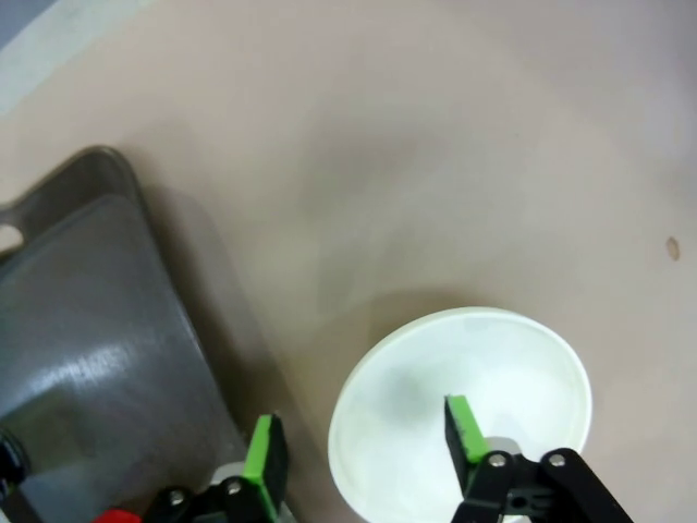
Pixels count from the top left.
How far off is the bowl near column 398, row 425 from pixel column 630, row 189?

Looks like 189 mm.

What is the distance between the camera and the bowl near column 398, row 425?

170 mm or so.

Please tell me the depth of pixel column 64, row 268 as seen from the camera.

Somewhere near 165 mm.

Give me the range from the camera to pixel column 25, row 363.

173 mm from the camera.

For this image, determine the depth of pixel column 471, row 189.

That's 179 mm.

